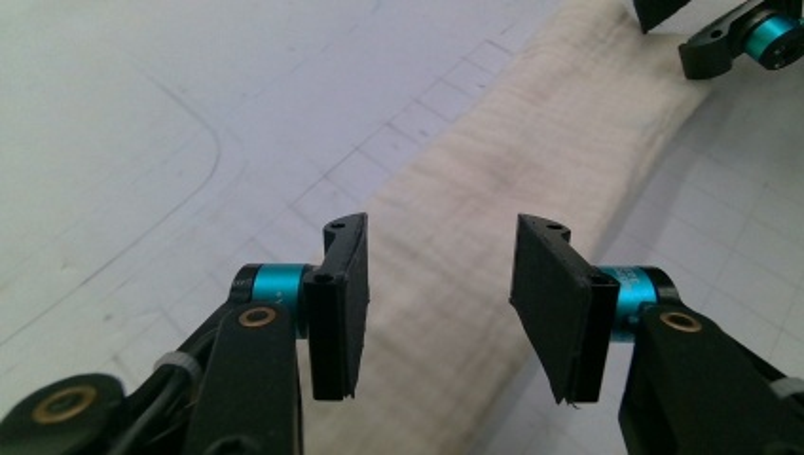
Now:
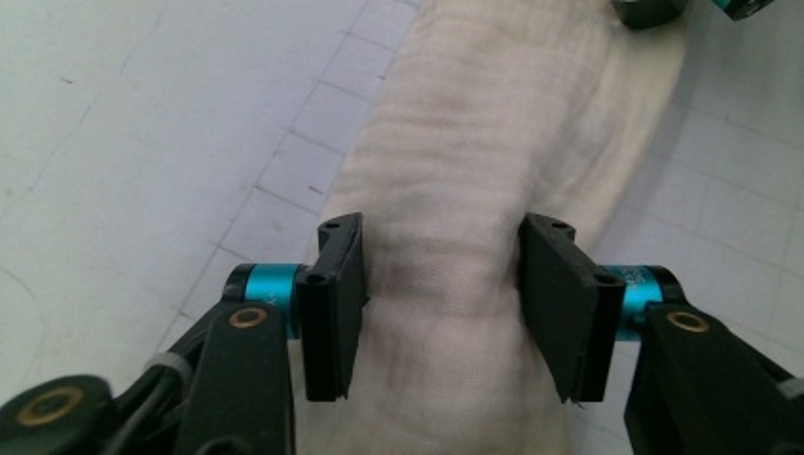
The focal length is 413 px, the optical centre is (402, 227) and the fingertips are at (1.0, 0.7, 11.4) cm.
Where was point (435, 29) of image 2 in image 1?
[535, 59]
